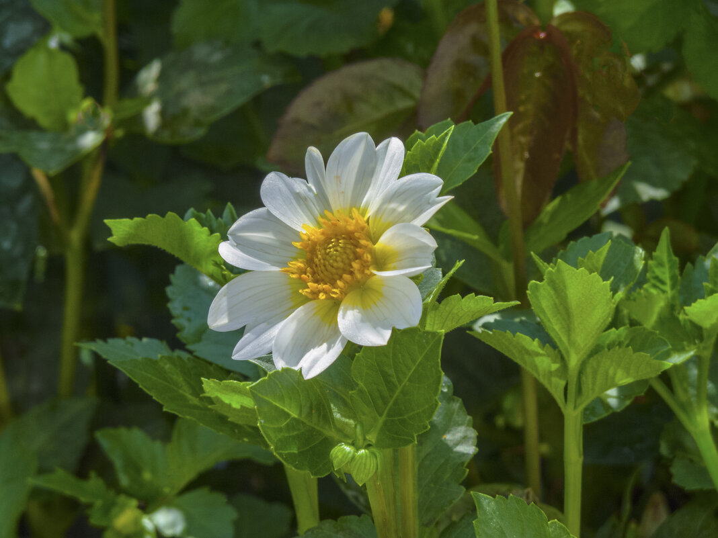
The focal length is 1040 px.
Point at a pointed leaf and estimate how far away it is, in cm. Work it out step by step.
Position in the image: (399, 387)
Endpoints: (380, 447), (417, 328)
Size in the image = √((417 − 380)² + (447 − 328)²) = 125 px
Real size ≈ 3.5 cm
Depth = focal length × real size ÷ size in the image = 1040 × 3.5 ÷ 125 = 29.1 cm
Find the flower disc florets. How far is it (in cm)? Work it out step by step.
Position in the image: (333, 256)
Endpoints: (305, 296), (360, 214)
Size in the image = √((360 − 305)² + (296 − 214)²) = 99 px
Real size ≈ 2.9 cm
Depth = focal length × real size ÷ size in the image = 1040 × 2.9 ÷ 99 = 30.5 cm
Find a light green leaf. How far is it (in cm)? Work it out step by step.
Position in the image: (172, 381)
Endpoints: (83, 343), (264, 444)
Size in the image = √((264 − 83)² + (444 − 343)²) = 207 px
Real size ≈ 6.4 cm
Depth = focal length × real size ÷ size in the image = 1040 × 6.4 ÷ 207 = 32.2 cm
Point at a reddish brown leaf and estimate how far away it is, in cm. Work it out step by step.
Position in the image: (538, 114)
Endpoints: (528, 224), (539, 27)
Size in the image = √((539 − 528)² + (224 − 27)²) = 197 px
Real size ≈ 7.4 cm
Depth = focal length × real size ÷ size in the image = 1040 × 7.4 ÷ 197 = 39.1 cm
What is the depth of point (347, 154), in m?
0.307
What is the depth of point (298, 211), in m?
0.315
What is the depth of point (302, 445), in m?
0.298
